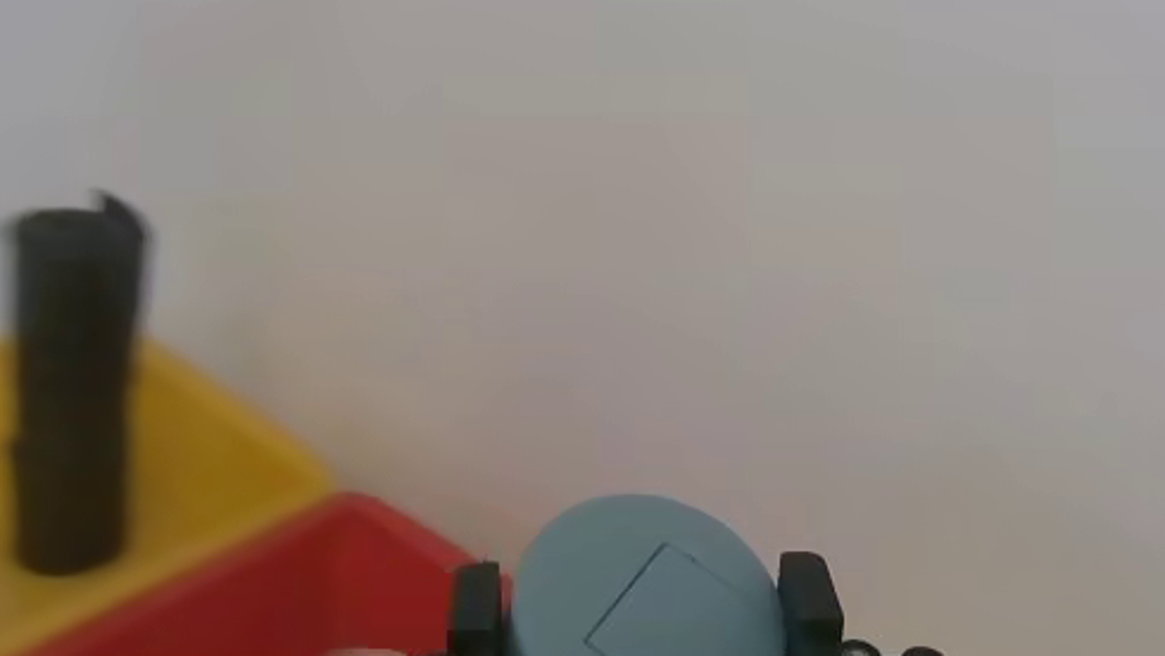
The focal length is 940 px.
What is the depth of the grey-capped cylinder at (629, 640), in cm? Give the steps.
Actual span: about 4.6 cm
Opposite edges: (509, 640), (781, 640)
Span in the image = 781 - 509 = 272 px
Distance from the camera = focal length * actual span / span in the image = 940 * 4.6 / 272 = 15.9 cm
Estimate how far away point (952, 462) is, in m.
0.344
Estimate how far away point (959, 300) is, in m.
0.326
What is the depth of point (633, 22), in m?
0.365
